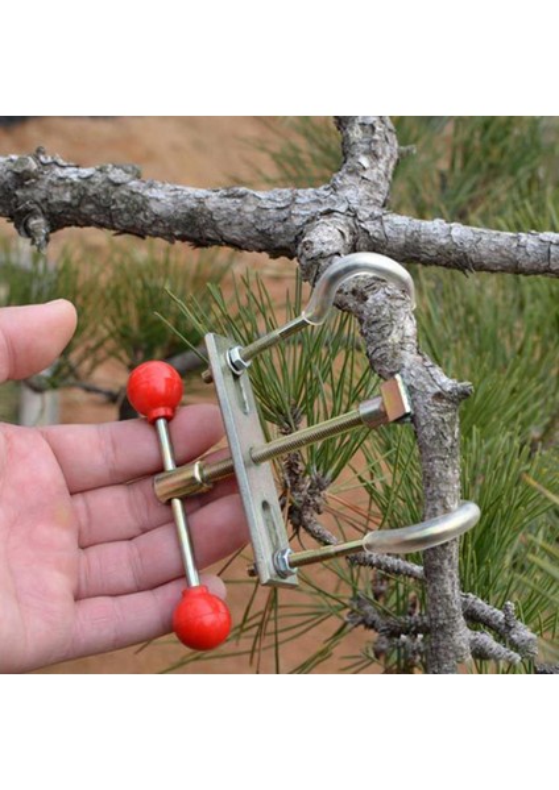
Looking at this photo, is the metal clamp at (388, 539) farther from the camera than the spot at (144, 626)?
1) No
2) Yes
-> 1
Along the viewing direction, how far away is the metal bracket at (245, 468)?
1) 0.680 metres
2) 0.350 metres
-> 1
How far from the camera would you say the red ball knob at (201, 619) is?
1) 0.325 metres
2) 1.464 metres
3) 0.690 metres
4) 3.106 metres
-> 3
